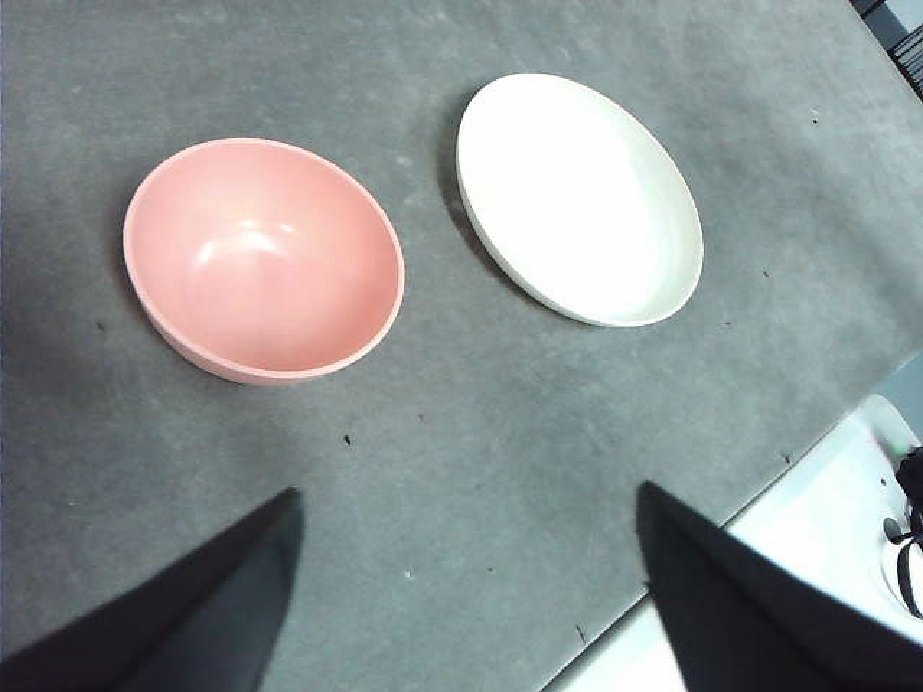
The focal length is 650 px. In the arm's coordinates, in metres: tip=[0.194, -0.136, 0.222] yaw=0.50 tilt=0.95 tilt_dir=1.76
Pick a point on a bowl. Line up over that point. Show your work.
Bowl: pixel (264, 260)
Spot straight below the gripper: (291, 634)
Gap right in the image ~ -0.041 m
Gap up in the image ~ 0.174 m
Image right, in the arm's axes = (cos(yaw), sin(yaw)) = (cos(0.50), sin(0.50)) = (0.878, 0.479)
Image up, in the arm's axes = (-sin(yaw), cos(yaw)) = (-0.479, 0.878)
Move = gap right * image right + gap up * image up = -0.041 * (0.878, 0.479) + 0.174 * (-0.479, 0.878) = (-0.119, 0.133) m
Goal = tip + move = (0.194, -0.136) + (-0.119, 0.133) = (0.075, -0.003) m
Distance to move = sqrt((-0.119)**2 + 0.133**2) = 0.178 m
Lined up before moving (within 0.02 m)? 0.178 >= 0.02, so no
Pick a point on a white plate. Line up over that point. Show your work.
White plate: pixel (579, 201)
Spot straight below the gripper: (291, 634)
Gap right in the image ~ 0.163 m
Gap up in the image ~ 0.295 m
Image right, in the arm's axes = (cos(yaw), sin(yaw)) = (cos(0.50), sin(0.50)) = (0.878, 0.479)
Image up, in the arm's axes = (-sin(yaw), cos(yaw)) = (-0.479, 0.878)
Move = gap right * image right + gap up * image up = 0.163 * (0.878, 0.479) + 0.295 * (-0.479, 0.878) = (0.002, 0.337) m
Goal = tip + move = (0.194, -0.136) + (0.002, 0.337) = (0.196, 0.201) m
Distance to move = sqrt(0.002**2 + 0.337**2) = 0.337 m
Lined up before moving (within 0.02 m)? 0.337 >= 0.02, so no
